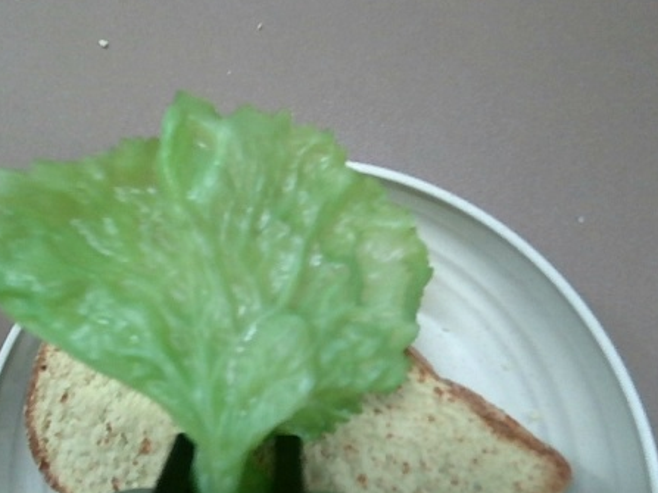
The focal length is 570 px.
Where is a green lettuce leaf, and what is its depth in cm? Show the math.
Location: (212, 262)
Edge pixels: (132, 386), (385, 194)
Span in pixels = √((385 − 132)² + (386 − 194)²) = 318 px
True span ≈ 7.8 cm
Distance from the camera = focal length × true span ÷ span in pixels = 570 × 7.8 ÷ 318 = 14.0 cm
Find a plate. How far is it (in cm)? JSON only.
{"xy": [507, 328], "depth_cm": 16.4}
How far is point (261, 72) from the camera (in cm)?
20.9
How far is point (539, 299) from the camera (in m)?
0.16
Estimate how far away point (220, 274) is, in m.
0.13
